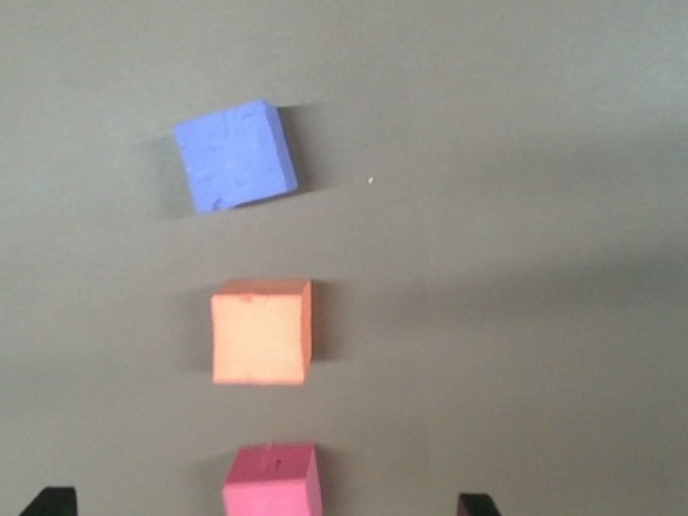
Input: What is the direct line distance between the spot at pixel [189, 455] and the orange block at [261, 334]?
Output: 149 millimetres
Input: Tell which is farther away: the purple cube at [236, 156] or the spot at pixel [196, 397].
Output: the spot at pixel [196, 397]
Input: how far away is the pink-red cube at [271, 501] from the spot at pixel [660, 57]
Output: 399 millimetres
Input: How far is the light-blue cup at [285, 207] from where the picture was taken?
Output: light-blue cup not visible
